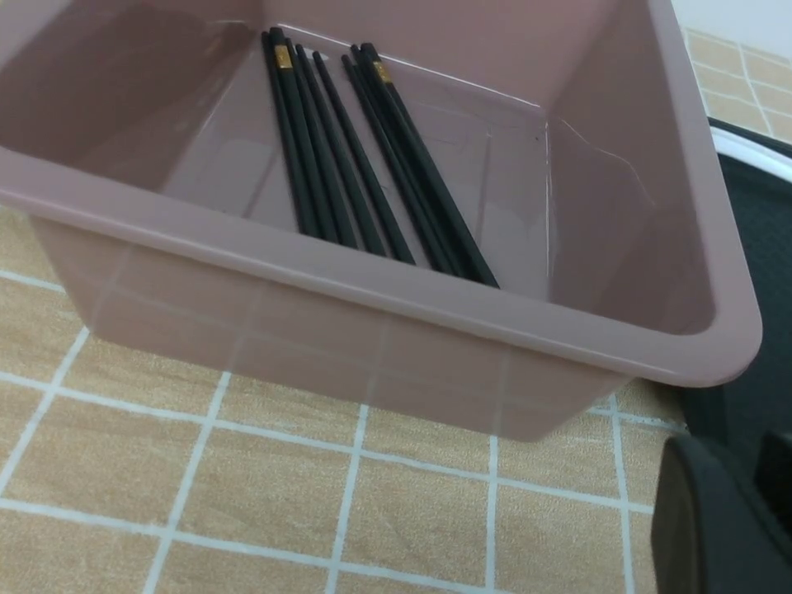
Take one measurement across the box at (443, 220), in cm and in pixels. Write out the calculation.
Actual size ≈ 20.7 cm
Endpoints: (30, 220), (734, 220)
Size in the image = 734 − 30 = 704 px
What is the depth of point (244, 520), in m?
0.22
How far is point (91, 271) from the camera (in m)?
0.20
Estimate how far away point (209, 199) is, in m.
0.30
